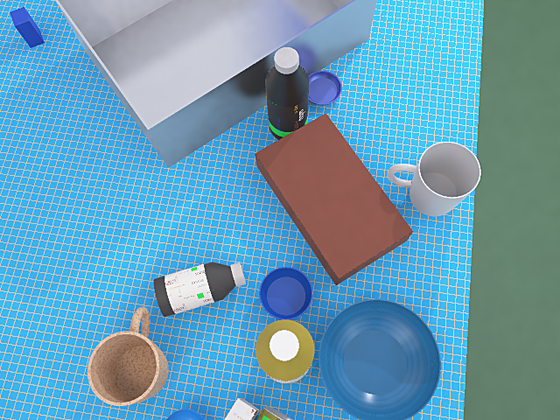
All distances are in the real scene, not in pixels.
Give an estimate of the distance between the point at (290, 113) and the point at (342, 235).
18.0 centimetres
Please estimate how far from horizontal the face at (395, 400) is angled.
36 deg
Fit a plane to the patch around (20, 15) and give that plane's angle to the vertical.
89 deg
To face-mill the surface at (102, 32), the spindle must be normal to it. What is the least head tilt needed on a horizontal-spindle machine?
0 deg
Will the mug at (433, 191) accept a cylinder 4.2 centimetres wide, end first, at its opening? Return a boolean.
true
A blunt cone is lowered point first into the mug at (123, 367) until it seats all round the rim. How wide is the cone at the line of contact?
7.8 centimetres
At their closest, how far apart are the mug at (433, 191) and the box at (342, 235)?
1.8 centimetres
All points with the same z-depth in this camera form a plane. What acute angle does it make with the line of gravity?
71 deg
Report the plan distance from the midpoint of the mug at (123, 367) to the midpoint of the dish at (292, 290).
21.4 centimetres
